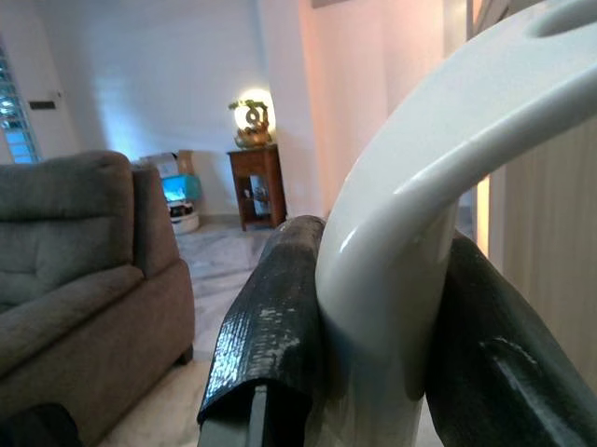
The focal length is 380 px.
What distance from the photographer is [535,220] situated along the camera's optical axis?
0.874 m

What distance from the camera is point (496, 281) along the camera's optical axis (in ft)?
0.203

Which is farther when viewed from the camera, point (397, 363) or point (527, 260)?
point (527, 260)

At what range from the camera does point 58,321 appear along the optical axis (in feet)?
3.192

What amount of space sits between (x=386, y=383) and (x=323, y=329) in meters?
0.016

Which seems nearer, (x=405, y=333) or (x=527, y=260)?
(x=405, y=333)

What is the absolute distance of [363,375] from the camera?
64 mm

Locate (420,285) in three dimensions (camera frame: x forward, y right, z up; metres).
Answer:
(0.055, 0.018, -0.010)

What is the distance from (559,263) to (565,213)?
123 mm

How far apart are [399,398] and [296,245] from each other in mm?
34

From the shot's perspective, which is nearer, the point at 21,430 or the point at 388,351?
the point at 388,351

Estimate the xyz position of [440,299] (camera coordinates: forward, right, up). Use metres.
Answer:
(0.061, 0.023, -0.013)

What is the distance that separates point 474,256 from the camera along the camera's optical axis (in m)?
0.067

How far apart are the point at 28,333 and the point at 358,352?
3.601ft

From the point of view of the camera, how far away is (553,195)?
843mm

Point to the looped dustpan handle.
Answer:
(411, 278)

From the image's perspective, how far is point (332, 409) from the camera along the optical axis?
0.071 metres

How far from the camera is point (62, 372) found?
0.973 m
